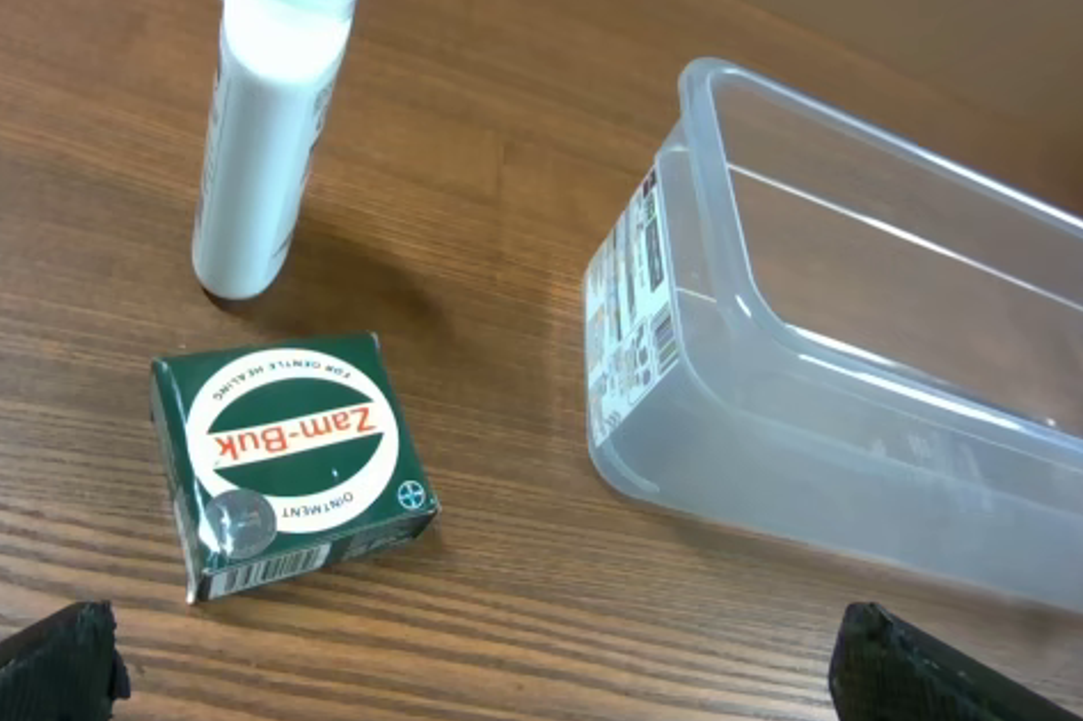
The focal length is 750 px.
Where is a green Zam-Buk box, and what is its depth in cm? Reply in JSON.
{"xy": [298, 481], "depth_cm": 18.8}
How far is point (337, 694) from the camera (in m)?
0.190
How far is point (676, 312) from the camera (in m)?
0.209
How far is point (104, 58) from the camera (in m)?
0.288
